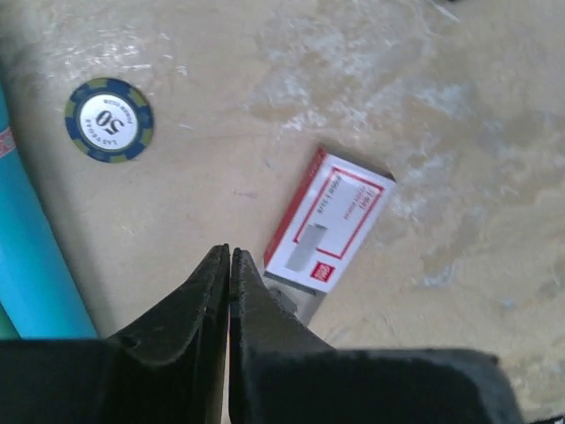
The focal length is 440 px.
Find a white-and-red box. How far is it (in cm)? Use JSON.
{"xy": [338, 203], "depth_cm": 20.4}
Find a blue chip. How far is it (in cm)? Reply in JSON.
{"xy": [109, 112], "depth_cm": 19.7}
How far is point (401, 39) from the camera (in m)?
0.188
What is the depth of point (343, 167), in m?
0.197
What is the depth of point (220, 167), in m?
0.212
